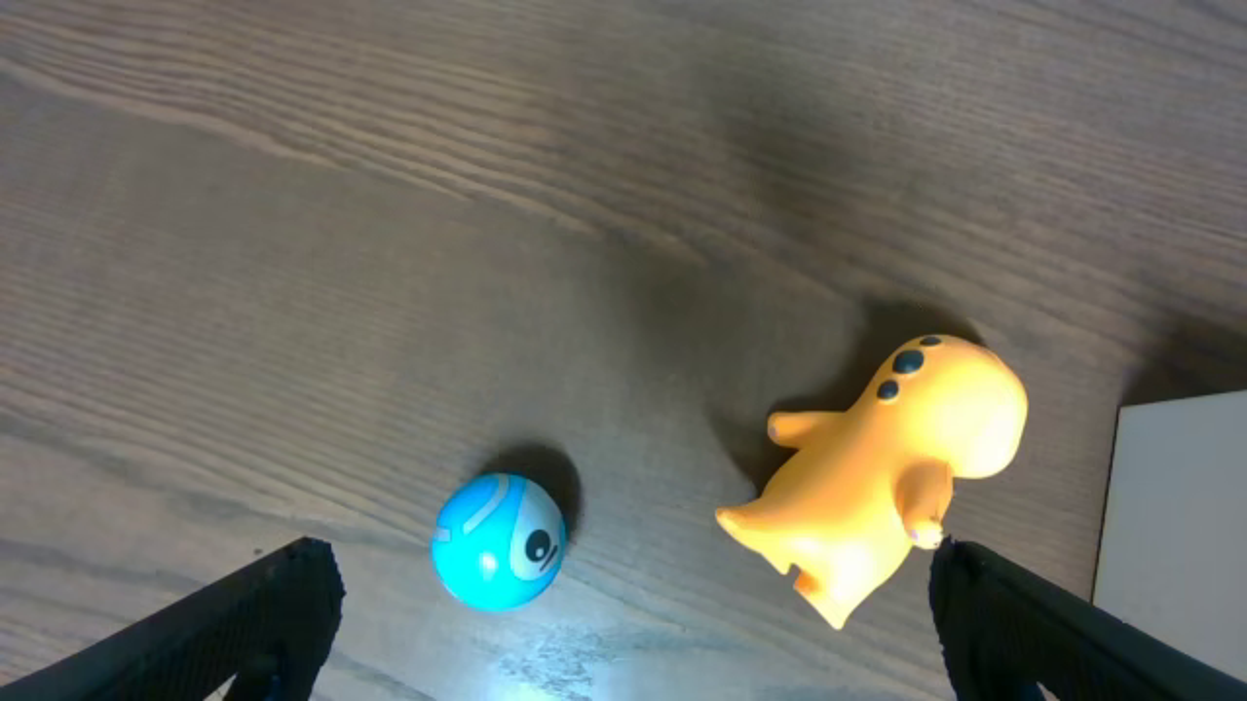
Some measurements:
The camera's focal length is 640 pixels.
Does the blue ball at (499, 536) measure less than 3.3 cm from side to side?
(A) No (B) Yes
A
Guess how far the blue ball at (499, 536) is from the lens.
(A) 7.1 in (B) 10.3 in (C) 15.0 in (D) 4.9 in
B
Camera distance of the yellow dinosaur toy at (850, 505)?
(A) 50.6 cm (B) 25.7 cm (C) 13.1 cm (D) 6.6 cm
B
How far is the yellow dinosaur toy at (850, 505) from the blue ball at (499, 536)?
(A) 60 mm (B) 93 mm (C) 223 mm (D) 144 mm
D
